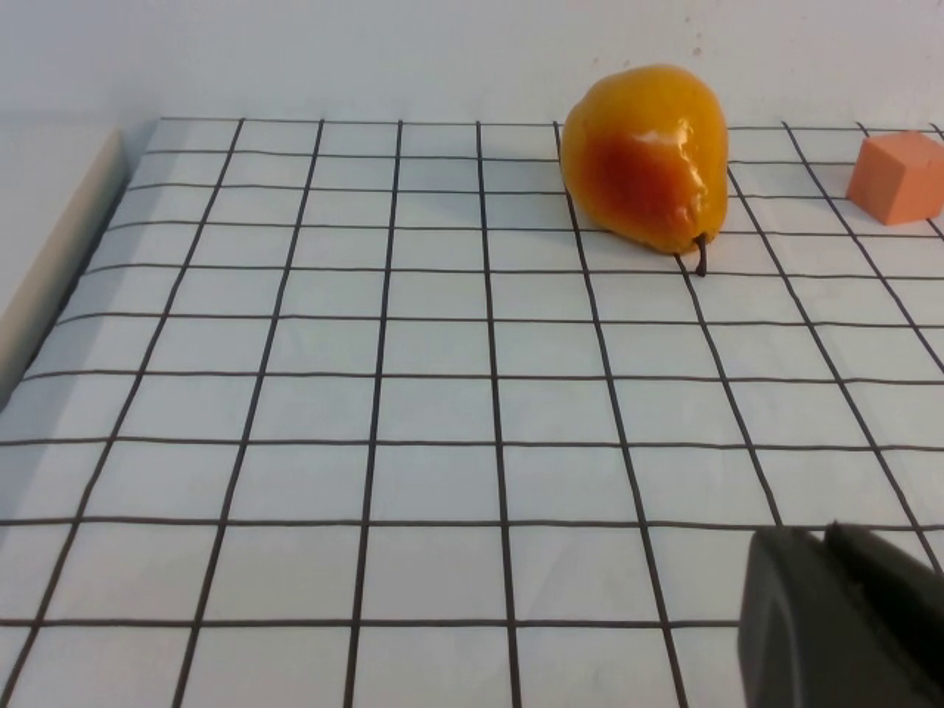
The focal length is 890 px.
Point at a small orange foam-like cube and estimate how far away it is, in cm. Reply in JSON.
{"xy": [897, 176], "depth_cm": 47.9}
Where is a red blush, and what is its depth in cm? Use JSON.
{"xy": [646, 155], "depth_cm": 42.6}
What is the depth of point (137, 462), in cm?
34.0
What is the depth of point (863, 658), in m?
0.08
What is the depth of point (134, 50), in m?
0.54
